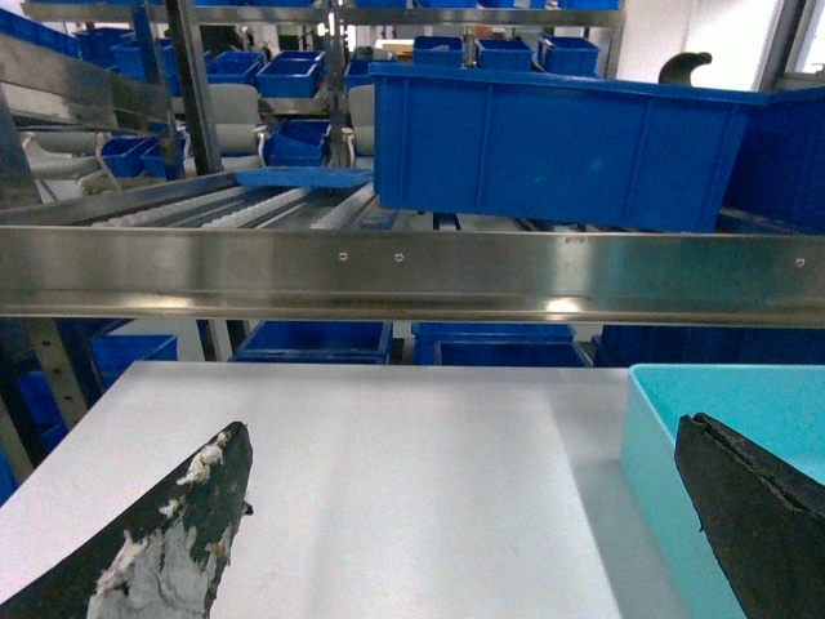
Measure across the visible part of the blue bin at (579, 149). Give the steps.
Physical size ≈ 44.1 cm
Opposite edges: (376, 132), (732, 163)
Size in pixels = √((732 - 376)² + (163 - 132)²) = 357 px
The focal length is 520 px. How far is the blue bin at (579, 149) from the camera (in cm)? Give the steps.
Distance from the camera = focal length · physical size / size in pixels = 520 · 44.1 / 357 = 64.2 cm
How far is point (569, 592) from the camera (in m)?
0.37
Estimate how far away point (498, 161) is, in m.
0.66
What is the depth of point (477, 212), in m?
0.68
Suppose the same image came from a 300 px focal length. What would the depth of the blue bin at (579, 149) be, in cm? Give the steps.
Distance from the camera = focal length · physical size / size in pixels = 300 · 44.1 / 357 = 37.1 cm
